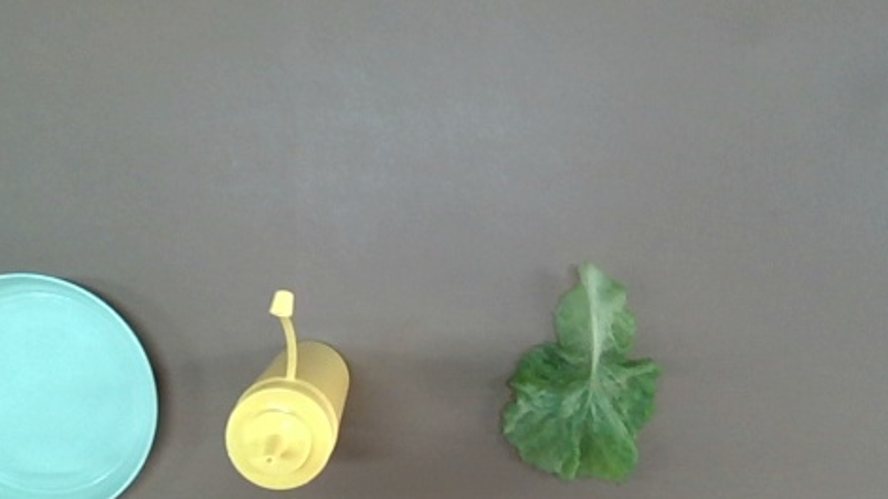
Prompt: Suppose something hits the leaf on the side opposite the yellow squeeze bottle at (281, 430). Does the leaf move left or right in the image?
Response: Left.

Prompt: In a mirror-image copy of this picture, where would the yellow squeeze bottle at (281, 430) be relative to the leaf: left or right?
Response: Right.

